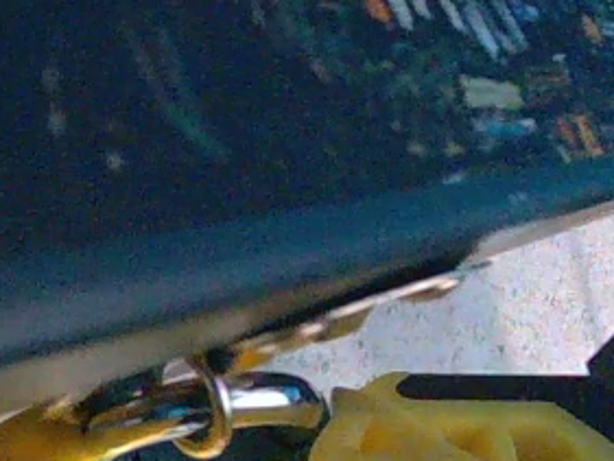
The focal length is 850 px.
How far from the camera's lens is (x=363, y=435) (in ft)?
0.281

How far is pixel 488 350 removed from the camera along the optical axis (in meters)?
0.325

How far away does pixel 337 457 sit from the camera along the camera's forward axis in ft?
0.265

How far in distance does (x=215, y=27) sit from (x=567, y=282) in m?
0.355

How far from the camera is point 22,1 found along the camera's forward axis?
1.66 inches

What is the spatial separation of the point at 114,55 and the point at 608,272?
408 mm

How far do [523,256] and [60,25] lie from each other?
1.053 feet

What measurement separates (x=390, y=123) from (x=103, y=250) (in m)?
0.024

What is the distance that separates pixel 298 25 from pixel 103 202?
0.064ft

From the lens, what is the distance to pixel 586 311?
1.324 ft

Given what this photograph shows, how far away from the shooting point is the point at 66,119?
0.043 m

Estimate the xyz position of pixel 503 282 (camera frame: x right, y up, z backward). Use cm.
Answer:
(7.2, -1.9, -33.5)

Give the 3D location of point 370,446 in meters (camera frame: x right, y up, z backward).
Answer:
(0.006, -0.020, -0.085)

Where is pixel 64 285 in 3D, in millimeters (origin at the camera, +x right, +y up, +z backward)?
(-12, -3, -41)

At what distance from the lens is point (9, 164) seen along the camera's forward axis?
4.0cm

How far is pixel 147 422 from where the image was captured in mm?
74

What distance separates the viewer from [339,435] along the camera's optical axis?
0.085 m
